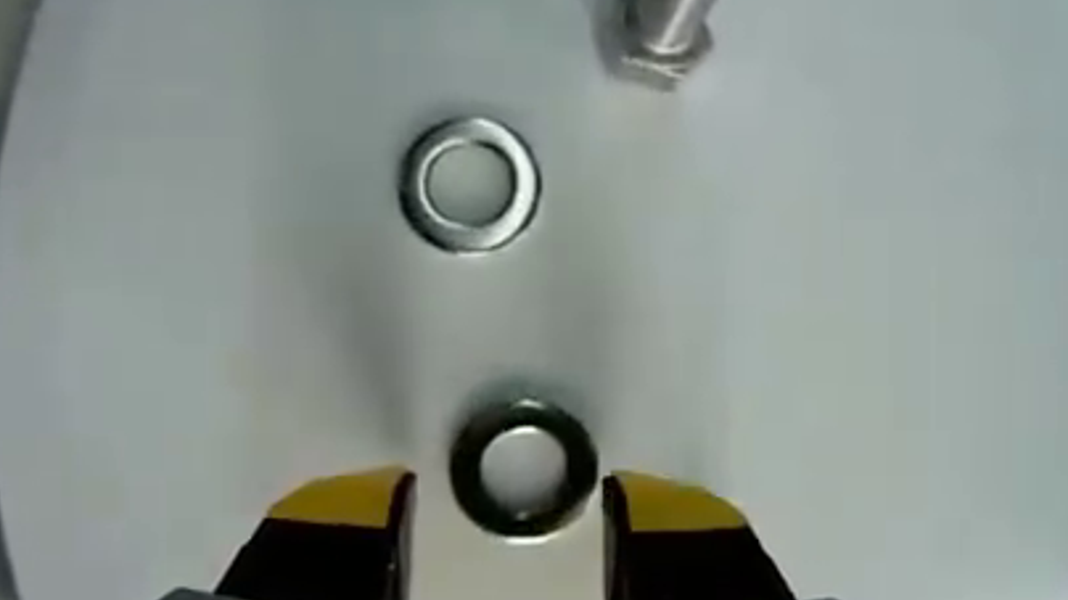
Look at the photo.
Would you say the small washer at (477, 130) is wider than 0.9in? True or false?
True.
